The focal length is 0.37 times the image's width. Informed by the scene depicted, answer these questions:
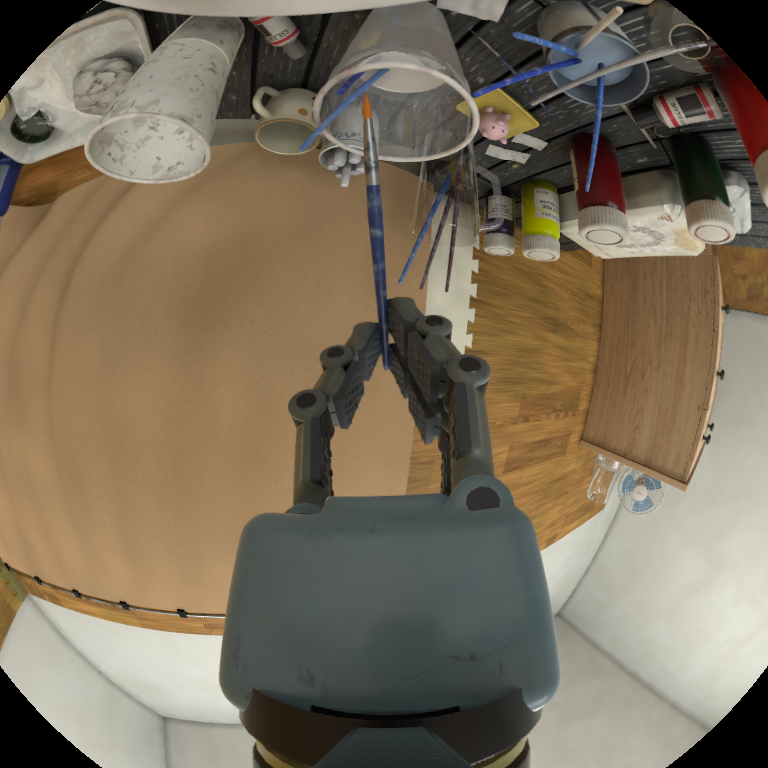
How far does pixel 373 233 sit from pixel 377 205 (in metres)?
0.012

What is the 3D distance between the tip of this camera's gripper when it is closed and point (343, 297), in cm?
28.7

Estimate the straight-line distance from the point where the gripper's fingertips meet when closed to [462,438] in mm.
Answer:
83

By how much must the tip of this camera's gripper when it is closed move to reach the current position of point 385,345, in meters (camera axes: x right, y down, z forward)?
(0.000, 0.001, 0.002)

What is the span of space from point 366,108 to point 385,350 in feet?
0.374

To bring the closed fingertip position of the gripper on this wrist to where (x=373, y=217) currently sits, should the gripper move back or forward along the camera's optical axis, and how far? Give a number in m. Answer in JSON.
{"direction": "back", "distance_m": 0.044}

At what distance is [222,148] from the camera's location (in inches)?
10.73

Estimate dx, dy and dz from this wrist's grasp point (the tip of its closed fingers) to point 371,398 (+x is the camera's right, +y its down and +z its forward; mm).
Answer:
(-20, 43, 300)

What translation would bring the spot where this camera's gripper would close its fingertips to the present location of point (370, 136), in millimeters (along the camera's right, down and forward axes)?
(-5, -71, -66)

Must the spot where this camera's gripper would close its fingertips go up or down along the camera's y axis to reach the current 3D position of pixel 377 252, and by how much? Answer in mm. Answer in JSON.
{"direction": "up", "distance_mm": 34}

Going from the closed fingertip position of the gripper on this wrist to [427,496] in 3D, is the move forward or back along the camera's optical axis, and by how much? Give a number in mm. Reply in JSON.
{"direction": "back", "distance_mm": 83}

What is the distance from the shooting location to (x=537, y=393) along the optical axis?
0.655 meters

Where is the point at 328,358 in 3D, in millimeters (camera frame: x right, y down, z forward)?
(-24, -11, 121)

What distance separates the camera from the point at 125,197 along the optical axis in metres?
0.226

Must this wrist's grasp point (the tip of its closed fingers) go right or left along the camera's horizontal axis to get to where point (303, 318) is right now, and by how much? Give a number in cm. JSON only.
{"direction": "left", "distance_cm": 11.3}

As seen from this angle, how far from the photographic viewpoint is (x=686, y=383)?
46.7 centimetres

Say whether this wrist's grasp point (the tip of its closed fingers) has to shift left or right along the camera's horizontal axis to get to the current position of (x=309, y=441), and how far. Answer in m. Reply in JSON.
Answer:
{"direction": "left", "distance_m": 0.025}

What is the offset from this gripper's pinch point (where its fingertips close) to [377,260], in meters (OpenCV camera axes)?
(-0.003, -0.032, -0.030)

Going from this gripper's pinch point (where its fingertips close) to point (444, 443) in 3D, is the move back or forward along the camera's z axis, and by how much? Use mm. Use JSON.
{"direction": "back", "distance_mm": 38}
